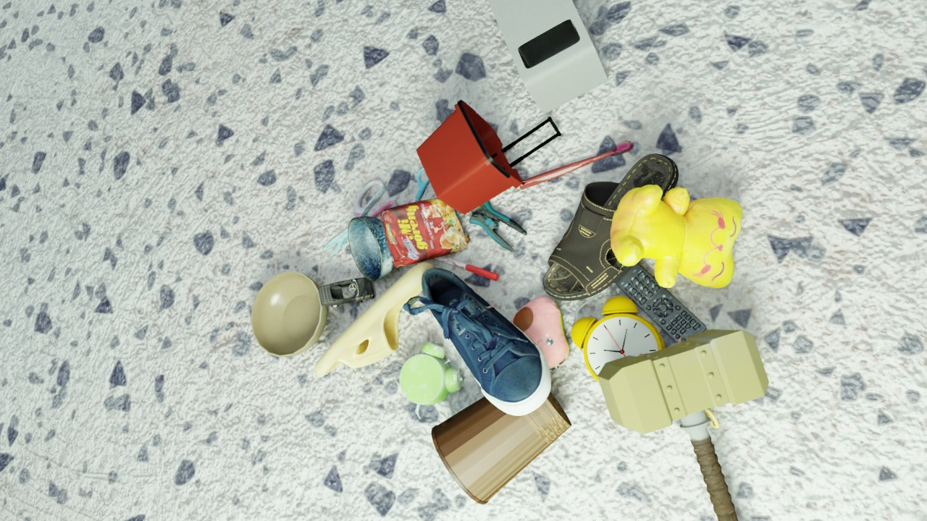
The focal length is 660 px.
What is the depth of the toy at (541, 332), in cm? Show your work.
Opposite edges: (525, 305), (568, 357)
Real size parallel to the image plane ~ 10.2 cm
Apparent size = sqrt((568 - 525)**2 + (357 - 305)**2) = 67 px
Distance from the camera = focal length * real size / apparent size = 660 * 10.2 / 67 = 100.5 cm
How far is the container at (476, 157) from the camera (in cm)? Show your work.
Opposite edges: (455, 104), (502, 192)
Real size parallel to the image plane ~ 16.0 cm
Apparent size = sqrt((502 - 455)**2 + (192 - 104)**2) = 100 px
Distance from the camera = focal length * real size / apparent size = 660 * 16.0 / 100 = 105.6 cm
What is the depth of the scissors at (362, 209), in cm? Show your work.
Opposite edges: (321, 249), (383, 196)
Real size parallel to the image plane ~ 14.8 cm
Apparent size = sqrt((383 - 321)**2 + (249 - 196)**2) = 82 px
Distance from the camera = focal length * real size / apparent size = 660 * 14.8 / 82 = 119.1 cm
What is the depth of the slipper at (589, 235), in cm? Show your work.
Opposite edges: (654, 153), (562, 300)
Real size parallel to the image plane ~ 25.6 cm
Apparent size = sqrt((654 - 562)**2 + (300 - 153)**2) = 173 px
Distance from the camera = focal length * real size / apparent size = 660 * 25.6 / 173 = 97.7 cm
